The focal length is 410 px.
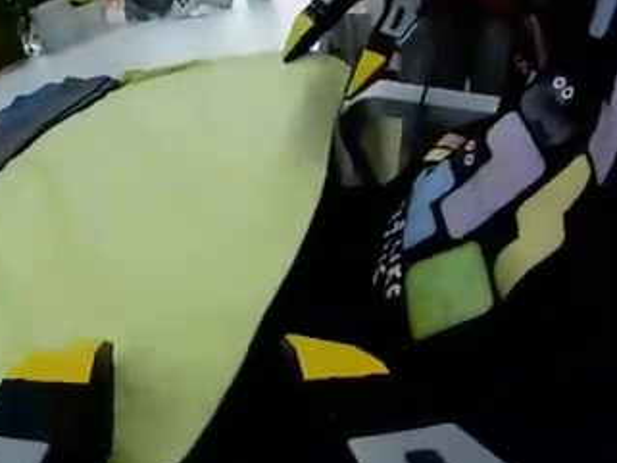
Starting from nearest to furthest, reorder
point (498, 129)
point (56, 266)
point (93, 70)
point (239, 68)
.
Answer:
1. point (56, 266)
2. point (498, 129)
3. point (239, 68)
4. point (93, 70)

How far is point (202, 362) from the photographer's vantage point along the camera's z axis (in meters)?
0.122

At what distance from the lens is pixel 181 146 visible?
241mm

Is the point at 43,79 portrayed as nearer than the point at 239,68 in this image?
No

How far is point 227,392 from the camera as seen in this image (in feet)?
0.377

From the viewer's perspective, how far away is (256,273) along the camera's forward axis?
15.3cm

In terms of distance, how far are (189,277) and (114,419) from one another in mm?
65

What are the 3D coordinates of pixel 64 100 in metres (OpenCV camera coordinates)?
(-0.250, -0.132, 0.347)

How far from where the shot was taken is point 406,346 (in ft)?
0.600

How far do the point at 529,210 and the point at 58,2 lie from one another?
101.9cm

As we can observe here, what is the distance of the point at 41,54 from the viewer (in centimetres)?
77.3

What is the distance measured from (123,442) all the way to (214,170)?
153mm

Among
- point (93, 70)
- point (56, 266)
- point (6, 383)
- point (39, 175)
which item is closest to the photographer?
point (6, 383)

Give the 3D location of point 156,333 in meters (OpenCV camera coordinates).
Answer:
(-0.051, 0.037, 0.132)

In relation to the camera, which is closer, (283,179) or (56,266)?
(56,266)

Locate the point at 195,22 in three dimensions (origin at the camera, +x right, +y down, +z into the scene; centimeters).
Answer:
(-19.6, -38.4, 64.9)

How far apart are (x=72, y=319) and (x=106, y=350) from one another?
4.5 cm

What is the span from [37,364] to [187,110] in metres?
0.246

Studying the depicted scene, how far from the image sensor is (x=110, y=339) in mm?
129

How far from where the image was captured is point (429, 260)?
0.194 metres

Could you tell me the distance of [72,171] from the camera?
0.769ft

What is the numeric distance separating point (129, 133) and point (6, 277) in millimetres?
153

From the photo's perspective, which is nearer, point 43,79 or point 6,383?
point 6,383
